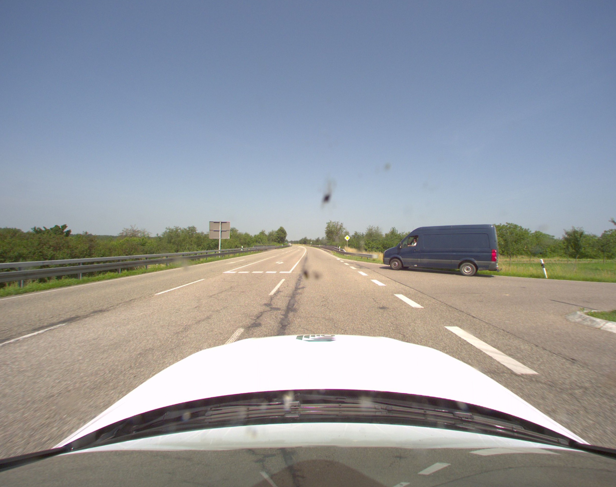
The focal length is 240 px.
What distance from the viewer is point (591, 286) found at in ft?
28.1

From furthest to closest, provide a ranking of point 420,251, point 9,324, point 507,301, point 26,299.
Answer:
point 420,251
point 26,299
point 507,301
point 9,324

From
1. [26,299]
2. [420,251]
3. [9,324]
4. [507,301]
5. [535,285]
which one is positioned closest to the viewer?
[9,324]

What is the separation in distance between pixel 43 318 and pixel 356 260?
56.6 ft

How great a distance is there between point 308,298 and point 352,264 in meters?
9.88

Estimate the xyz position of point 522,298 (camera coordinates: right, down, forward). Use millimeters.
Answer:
(5840, 1467, 6380)

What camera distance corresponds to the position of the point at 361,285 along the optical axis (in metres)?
8.24

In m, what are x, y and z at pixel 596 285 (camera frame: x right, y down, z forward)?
(10.85, 1.57, 8.74)

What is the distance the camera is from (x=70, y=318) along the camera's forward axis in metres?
4.81

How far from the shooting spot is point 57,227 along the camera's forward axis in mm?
61441

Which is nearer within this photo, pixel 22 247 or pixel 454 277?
pixel 454 277

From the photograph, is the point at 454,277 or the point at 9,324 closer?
the point at 9,324

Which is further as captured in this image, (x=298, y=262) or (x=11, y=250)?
(x=11, y=250)

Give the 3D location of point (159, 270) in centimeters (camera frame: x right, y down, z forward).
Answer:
(-805, 147, 1307)

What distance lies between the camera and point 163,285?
856cm

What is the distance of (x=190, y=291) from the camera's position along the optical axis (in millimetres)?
7307

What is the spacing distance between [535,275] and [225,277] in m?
15.3

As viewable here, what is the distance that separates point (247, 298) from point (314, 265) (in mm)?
9380

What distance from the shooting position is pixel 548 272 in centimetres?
1224

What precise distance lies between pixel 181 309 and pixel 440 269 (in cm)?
1347

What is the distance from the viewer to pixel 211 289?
25.5ft

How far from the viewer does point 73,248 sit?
2884 centimetres

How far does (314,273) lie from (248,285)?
148 inches
